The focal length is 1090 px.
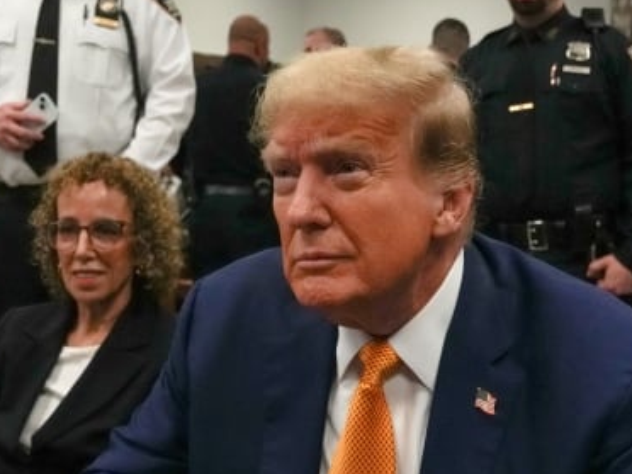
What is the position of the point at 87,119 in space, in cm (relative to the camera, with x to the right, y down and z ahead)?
(-55, -28, 259)

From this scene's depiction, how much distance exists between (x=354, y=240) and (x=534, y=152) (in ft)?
5.51

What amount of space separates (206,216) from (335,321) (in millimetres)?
3238

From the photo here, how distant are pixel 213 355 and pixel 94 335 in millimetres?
852

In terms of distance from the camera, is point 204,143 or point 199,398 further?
point 204,143

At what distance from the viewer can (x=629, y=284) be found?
8.63 ft

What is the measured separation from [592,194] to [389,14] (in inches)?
342

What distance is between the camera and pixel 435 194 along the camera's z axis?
1.14 meters

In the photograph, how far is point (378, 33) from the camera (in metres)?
11.1

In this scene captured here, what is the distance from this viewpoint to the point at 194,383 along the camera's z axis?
1258mm

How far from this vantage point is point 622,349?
1.13m

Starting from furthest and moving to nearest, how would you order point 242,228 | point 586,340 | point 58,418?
point 242,228 → point 58,418 → point 586,340

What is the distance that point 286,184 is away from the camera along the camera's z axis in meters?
1.14

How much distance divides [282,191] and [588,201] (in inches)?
65.9

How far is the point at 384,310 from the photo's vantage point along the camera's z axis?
117cm

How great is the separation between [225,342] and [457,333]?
0.27 metres

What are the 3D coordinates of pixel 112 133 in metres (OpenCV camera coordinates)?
(-0.49, -0.25, 2.62)

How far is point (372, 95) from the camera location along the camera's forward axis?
1100 mm

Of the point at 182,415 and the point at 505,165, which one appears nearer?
the point at 182,415

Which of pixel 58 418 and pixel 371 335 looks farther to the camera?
pixel 58 418

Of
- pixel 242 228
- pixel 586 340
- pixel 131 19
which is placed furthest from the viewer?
pixel 242 228

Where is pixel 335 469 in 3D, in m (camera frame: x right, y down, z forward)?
(0.02, 0.24, 1.15)

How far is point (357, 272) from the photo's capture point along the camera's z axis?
43.8 inches
